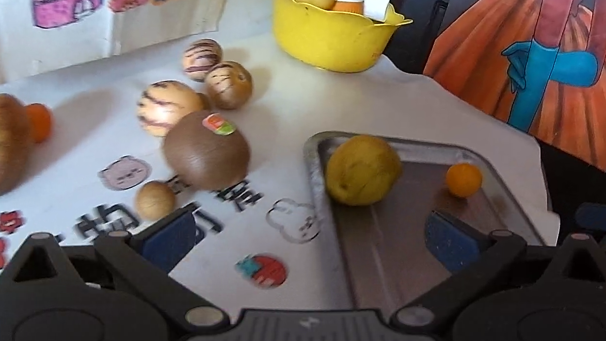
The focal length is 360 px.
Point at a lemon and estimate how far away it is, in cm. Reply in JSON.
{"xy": [364, 168], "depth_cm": 25.3}
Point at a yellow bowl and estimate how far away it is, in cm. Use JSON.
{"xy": [334, 41], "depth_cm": 45.3}
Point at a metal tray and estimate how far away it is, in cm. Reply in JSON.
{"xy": [391, 267], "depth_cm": 23.1}
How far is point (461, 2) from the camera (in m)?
0.715
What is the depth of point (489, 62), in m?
0.744
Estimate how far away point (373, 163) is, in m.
0.255
